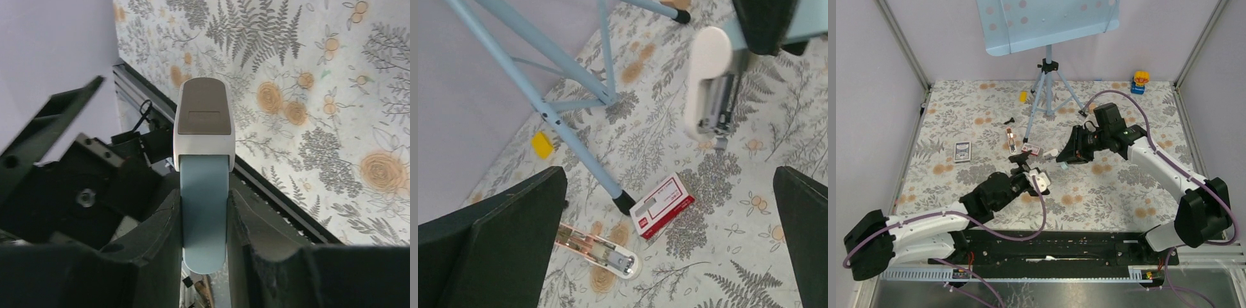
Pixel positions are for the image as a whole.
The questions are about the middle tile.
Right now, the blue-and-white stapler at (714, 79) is 5.7 cm from the gripper tips.
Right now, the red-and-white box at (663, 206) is 23.2 cm from the gripper tips.
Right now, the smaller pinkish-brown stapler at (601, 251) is 26.6 cm from the gripper tips.
